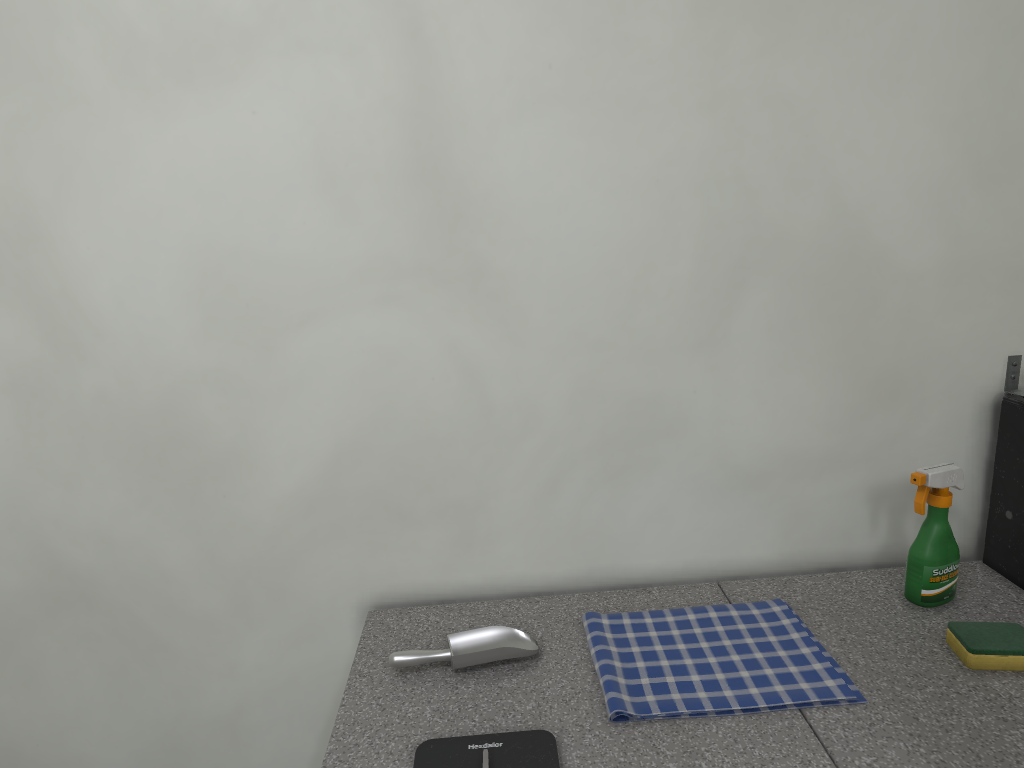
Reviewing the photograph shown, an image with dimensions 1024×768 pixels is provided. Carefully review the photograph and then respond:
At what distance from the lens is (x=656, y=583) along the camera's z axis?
3.689ft

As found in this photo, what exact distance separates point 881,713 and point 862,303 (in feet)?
1.927

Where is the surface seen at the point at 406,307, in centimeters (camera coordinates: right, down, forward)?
(-16.2, -11.8, 99.3)

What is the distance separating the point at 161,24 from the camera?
887 mm

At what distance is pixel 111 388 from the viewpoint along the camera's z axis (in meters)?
1.004

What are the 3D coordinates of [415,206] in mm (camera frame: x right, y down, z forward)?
(-143, -263, 958)

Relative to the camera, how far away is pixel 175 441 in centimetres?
102.9

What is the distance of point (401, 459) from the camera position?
1.051 m

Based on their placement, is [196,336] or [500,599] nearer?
[196,336]

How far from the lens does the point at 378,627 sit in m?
1.050

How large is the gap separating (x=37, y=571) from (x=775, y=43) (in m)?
1.421

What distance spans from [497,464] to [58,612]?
2.577 feet

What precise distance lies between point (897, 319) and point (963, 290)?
110 millimetres

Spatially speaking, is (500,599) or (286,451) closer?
(286,451)

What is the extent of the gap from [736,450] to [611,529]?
0.247 metres

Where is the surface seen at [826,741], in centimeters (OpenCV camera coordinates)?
(37.4, 42.5, 76.8)

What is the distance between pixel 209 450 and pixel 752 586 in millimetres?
924

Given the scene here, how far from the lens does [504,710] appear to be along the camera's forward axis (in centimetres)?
85.2

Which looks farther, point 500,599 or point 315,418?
point 500,599

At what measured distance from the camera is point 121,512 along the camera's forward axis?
105.3 cm

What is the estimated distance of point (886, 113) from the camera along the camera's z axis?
3.130ft
